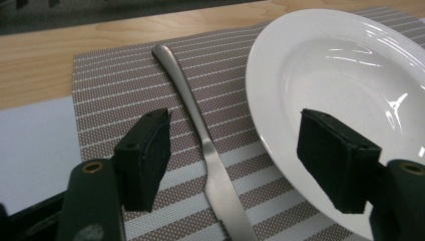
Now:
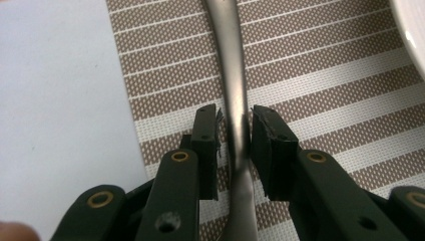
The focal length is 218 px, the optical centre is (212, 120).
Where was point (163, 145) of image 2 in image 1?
hidden
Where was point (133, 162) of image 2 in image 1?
hidden
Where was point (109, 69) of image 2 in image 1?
[72, 159]
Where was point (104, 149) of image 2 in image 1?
hidden
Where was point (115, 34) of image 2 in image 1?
[79, 132]
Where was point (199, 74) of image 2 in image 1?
hidden
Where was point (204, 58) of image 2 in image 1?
hidden
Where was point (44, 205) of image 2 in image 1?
out of view
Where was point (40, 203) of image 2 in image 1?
out of view
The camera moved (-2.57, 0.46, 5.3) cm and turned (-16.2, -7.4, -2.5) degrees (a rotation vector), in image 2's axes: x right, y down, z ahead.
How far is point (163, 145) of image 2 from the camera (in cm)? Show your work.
Same point in image 1: hidden, so can't triangulate
Estimated depth ≈ 11.1 cm
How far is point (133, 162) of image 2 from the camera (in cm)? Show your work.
Same point in image 1: hidden, so can't triangulate
Estimated depth ≈ 10.9 cm
